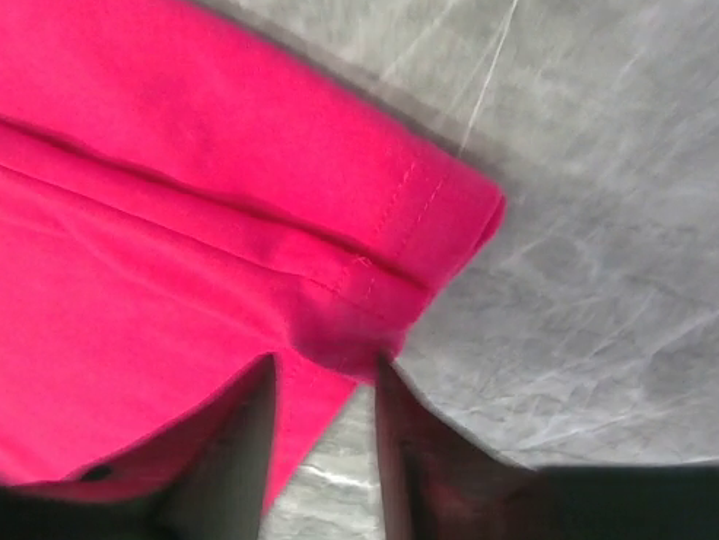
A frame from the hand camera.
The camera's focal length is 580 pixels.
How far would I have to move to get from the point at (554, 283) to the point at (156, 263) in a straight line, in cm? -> 10.5cm
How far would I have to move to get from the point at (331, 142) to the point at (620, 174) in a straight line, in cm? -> 6.5cm
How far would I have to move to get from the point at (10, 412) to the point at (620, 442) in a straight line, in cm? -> 22.0cm
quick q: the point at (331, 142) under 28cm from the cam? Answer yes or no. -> yes
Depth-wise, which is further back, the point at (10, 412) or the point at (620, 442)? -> the point at (10, 412)
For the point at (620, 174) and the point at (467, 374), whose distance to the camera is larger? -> the point at (467, 374)
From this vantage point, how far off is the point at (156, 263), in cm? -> 15.4cm
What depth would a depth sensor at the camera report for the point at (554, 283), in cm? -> 14.8cm
